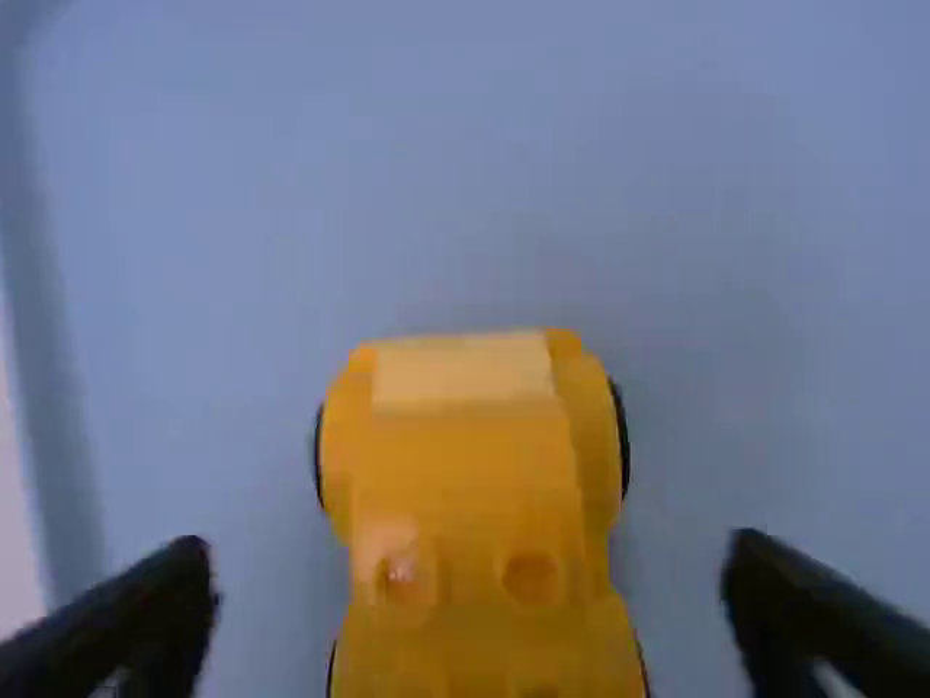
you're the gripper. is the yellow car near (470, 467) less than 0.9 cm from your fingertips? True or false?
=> False
